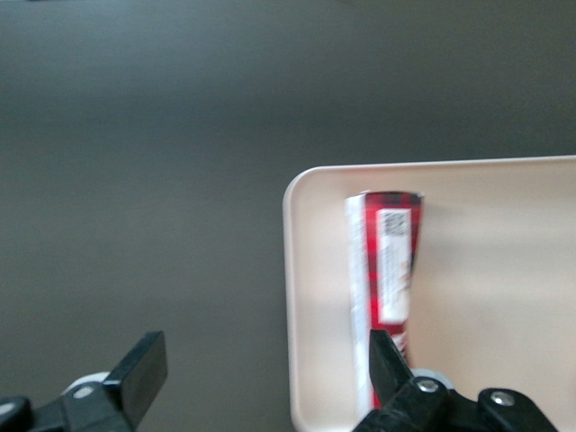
Please determine how far apart the tray at (x=504, y=269) and the red cookie box at (x=388, y=261) are. Use a full sentence.
Answer: Going straight from the tray at (x=504, y=269) to the red cookie box at (x=388, y=261) covers 16.4 cm.
Out of the red cookie box at (x=388, y=261) and the spot at (x=424, y=77), which is closer in? Use a full sentence.
Answer: When the red cookie box at (x=388, y=261) and the spot at (x=424, y=77) are compared by distance to the camera, the closer is the red cookie box at (x=388, y=261).
Estimate the distance between the camera and the tray at (x=504, y=269). Use a full sentence.
Answer: Seen from the camera, the tray at (x=504, y=269) lies at a depth of 32.2 cm.
Distance, the spot at (x=452, y=195) to the spot at (x=204, y=236)? Use a full sentence.
Answer: A string stretched from the spot at (x=452, y=195) to the spot at (x=204, y=236) would measure 23.8 cm.
